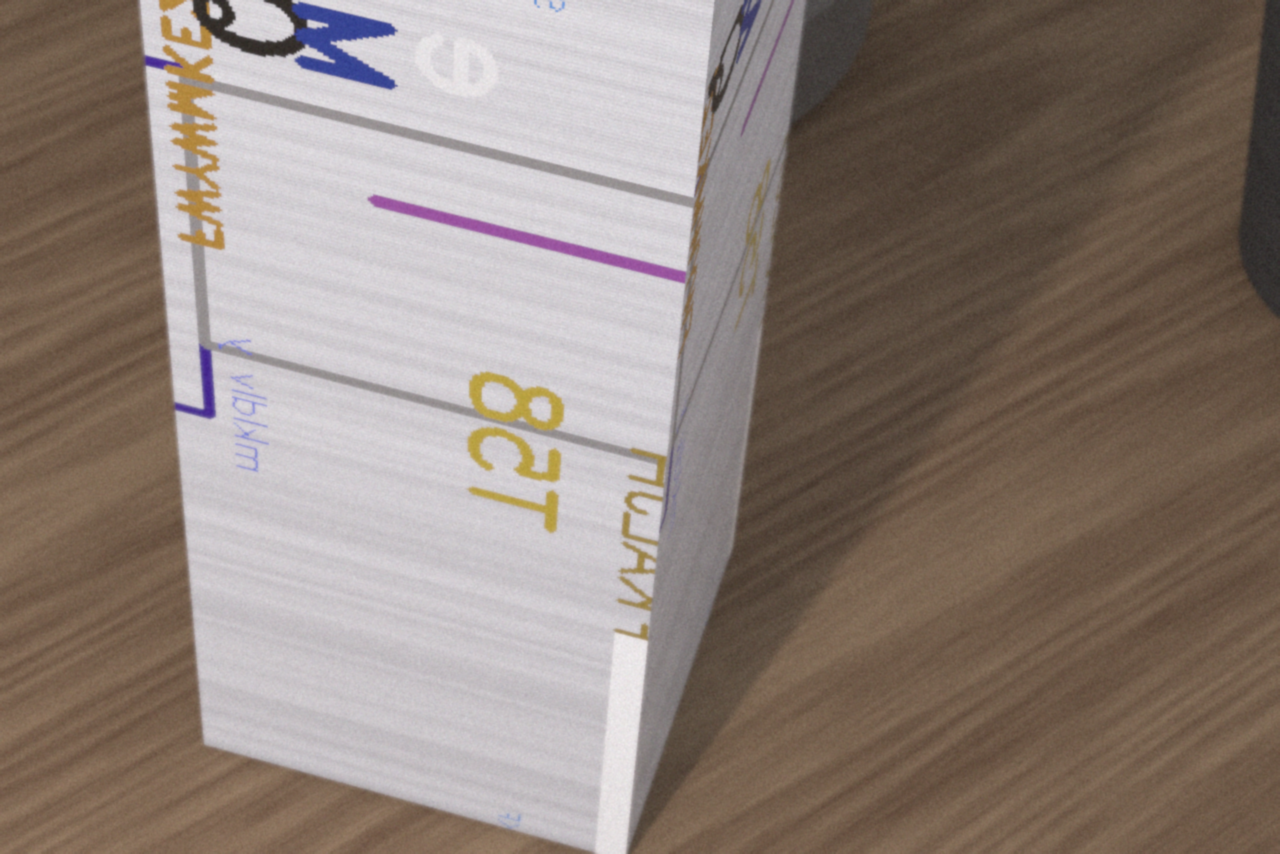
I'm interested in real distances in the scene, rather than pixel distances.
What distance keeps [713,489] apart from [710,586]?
0.126 feet

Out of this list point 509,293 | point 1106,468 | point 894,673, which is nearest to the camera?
point 509,293

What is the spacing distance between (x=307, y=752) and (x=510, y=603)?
0.065 metres

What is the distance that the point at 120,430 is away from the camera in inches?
21.62

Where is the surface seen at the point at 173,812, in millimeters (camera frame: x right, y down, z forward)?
(-78, 64, 495)

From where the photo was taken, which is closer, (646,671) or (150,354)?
(646,671)

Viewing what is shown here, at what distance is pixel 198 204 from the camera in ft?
1.327

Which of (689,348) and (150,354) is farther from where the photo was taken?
(150,354)

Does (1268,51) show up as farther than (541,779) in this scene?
Yes

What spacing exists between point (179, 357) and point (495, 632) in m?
0.067

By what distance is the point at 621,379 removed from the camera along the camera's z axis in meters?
0.406

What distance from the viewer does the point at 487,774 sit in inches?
19.14

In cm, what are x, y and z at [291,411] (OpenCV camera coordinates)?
(-5.1, -0.2, 43.2)

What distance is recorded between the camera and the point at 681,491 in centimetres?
44.2

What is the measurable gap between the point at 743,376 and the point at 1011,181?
0.141 meters

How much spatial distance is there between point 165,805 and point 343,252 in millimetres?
133

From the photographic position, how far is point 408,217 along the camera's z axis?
0.395 metres

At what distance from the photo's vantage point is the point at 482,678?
0.467 meters

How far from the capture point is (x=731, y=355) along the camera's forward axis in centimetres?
46.2

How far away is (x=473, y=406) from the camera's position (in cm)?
41.9

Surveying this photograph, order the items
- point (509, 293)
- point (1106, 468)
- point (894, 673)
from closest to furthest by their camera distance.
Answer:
point (509, 293) < point (894, 673) < point (1106, 468)

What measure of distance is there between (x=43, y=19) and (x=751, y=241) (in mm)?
230

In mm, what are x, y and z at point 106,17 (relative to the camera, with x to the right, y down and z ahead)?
(-112, -86, 623)
